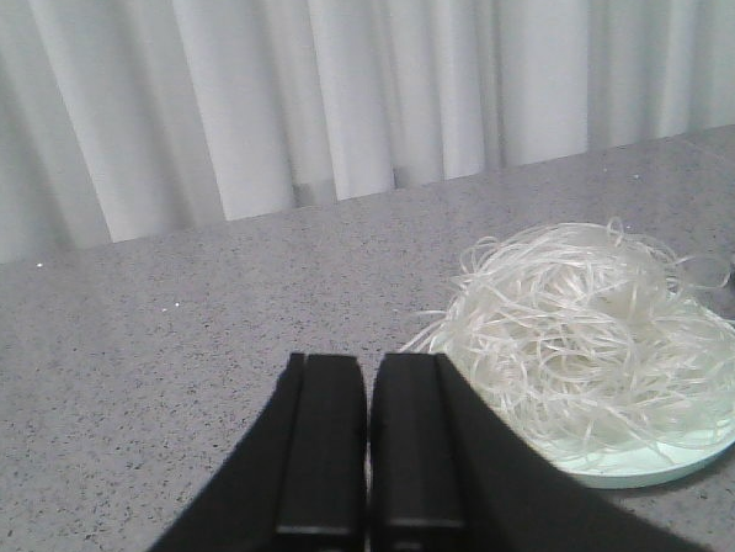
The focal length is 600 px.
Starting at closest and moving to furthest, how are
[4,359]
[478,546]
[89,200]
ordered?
[478,546]
[4,359]
[89,200]

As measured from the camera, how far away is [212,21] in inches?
23.73

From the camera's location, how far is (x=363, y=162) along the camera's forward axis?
27.42 inches

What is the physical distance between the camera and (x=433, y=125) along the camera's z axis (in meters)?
0.70

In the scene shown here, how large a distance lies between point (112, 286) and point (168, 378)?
19.3 cm

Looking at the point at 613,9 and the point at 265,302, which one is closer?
the point at 265,302

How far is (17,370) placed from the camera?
488 mm

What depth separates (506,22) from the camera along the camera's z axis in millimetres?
662

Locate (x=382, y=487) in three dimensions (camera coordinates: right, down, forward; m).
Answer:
(0.002, 0.028, 0.082)

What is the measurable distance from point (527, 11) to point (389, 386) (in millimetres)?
645

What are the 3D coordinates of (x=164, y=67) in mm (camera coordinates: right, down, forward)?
(-219, -225, 649)

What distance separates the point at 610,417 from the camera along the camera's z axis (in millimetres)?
310

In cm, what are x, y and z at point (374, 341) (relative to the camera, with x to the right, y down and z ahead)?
(0.5, 4.8, 44.3)

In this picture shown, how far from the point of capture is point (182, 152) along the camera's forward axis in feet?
2.29

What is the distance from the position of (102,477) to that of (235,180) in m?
0.39

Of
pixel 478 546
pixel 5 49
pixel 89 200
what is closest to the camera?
pixel 478 546

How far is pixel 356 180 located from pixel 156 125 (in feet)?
0.76

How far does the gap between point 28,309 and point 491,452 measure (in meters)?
0.60

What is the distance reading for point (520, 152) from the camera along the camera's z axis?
0.73 meters

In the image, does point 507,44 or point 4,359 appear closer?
point 4,359

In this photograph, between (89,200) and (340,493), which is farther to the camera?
(89,200)

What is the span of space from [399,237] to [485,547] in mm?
525

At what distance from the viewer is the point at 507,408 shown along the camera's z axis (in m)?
0.32
